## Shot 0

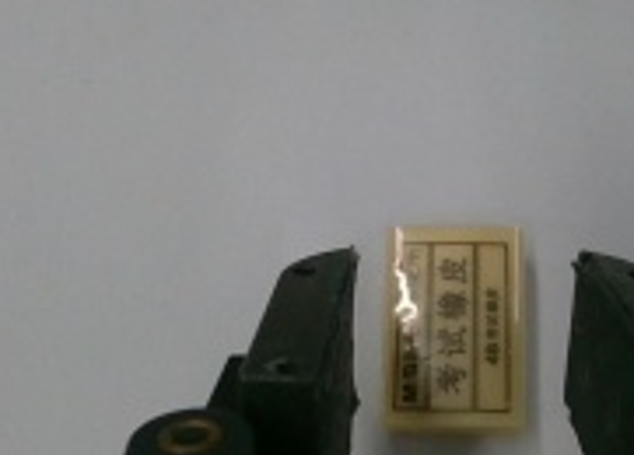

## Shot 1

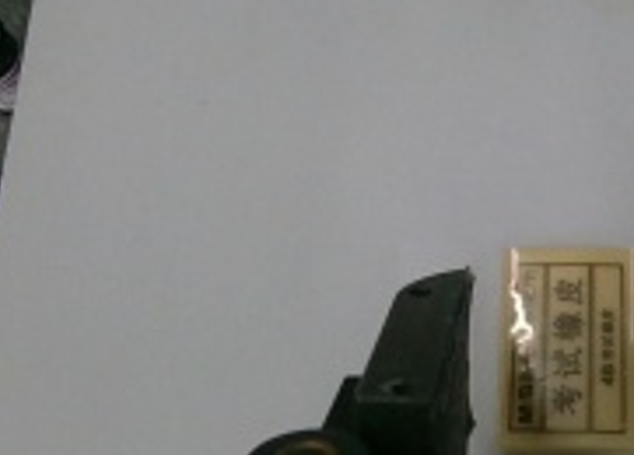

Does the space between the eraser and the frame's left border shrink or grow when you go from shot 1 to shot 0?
shrink
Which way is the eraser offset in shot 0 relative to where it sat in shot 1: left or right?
left
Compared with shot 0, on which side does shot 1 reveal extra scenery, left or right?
left
